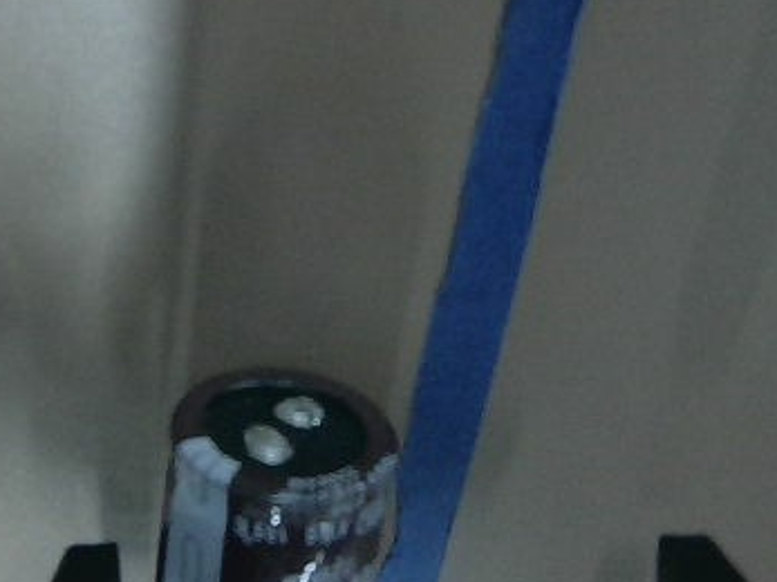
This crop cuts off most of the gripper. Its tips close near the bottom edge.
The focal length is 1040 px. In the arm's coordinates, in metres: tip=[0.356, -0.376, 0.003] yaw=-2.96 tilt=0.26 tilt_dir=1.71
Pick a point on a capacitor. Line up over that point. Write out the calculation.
Capacitor: pixel (272, 560)
Where the gripper would land: (379, 551)
Gap right in the image ≈ -0.015 m
Gap up in the image ≈ 0.023 m
Image right, in the arm's axes = (cos(yaw), sin(yaw)) = (cos(-2.96), sin(-2.96)) = (-0.984, -0.181)
Image up, in the arm's axes = (-sin(yaw), cos(yaw)) = (0.181, -0.984)
Move = gap right × image right + gap up × image up = -0.015 × (-0.984, -0.181) + 0.023 × (0.181, -0.984) = (0.019, -0.020) m
Target = tip + move = (0.356, -0.376) + (0.019, -0.020) = (0.375, -0.396) m
Distance to move = √(0.019² + (-0.020)²) = 0.028 m
Lined up before the move (within 0.02 m)? 0.028 ≥ 0.02, so no
